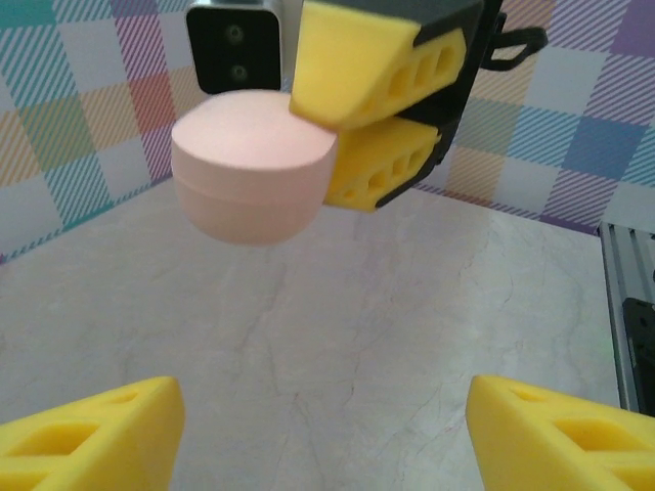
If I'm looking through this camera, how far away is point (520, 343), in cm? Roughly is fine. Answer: 44 centimetres
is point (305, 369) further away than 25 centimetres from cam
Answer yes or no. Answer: yes
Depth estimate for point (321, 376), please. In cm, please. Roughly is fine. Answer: 40 centimetres
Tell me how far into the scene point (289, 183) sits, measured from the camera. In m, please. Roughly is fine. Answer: 0.09 metres
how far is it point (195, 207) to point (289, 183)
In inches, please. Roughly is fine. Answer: 1 inch
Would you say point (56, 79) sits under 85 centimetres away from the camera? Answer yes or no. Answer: yes
